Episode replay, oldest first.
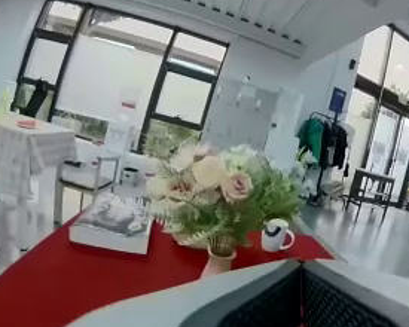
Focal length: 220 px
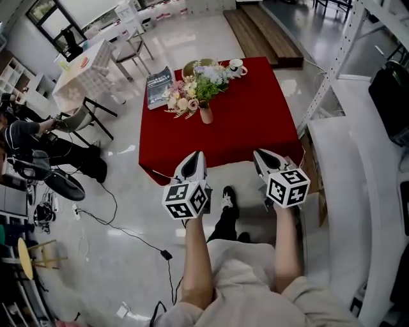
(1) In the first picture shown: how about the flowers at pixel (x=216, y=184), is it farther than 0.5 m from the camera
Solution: no
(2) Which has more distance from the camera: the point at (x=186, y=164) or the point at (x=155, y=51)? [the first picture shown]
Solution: point at (x=155, y=51)
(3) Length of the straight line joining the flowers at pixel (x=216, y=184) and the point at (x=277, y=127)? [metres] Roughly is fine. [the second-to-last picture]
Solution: 3.0
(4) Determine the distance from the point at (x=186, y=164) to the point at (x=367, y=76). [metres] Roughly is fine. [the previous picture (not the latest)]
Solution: 4.9
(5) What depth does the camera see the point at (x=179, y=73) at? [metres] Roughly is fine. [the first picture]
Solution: 3.7
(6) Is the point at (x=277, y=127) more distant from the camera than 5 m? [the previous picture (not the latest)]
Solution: no
